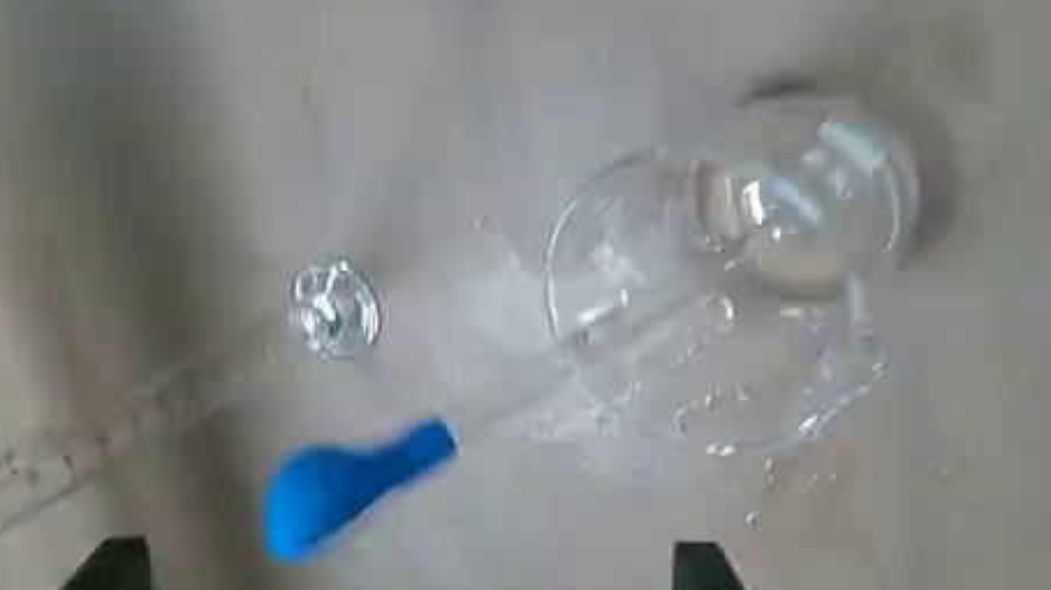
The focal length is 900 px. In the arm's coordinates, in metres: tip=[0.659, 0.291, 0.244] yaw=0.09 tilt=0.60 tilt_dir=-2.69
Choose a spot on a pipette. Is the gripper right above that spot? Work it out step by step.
Pipette: pixel (346, 489)
Going straight down, the gripper lands at: (771, 222)
Gap right in the picture: about -0.084 m
Gap up in the picture: about -0.060 m
Picture right, in the arm's axes = (cos(yaw), sin(yaw)) = (cos(0.09), sin(0.09)) = (0.996, 0.090)
Picture up, in the arm's axes = (-sin(yaw), cos(yaw)) = (-0.090, 0.996)
Move = gap right * picture right + gap up * picture up = -0.084 * (0.996, 0.090) + (-0.060) * (-0.090, 0.996) = (-0.078, -0.067) m
New position = tip + move = (0.659, 0.291) + (-0.078, -0.067) = (0.581, 0.224) m
Distance to move = sqrt((-0.078)^2 + (-0.067)^2) = 0.103 m
Lined up (within 0.02 m)? 0.103 >= 0.02, so no
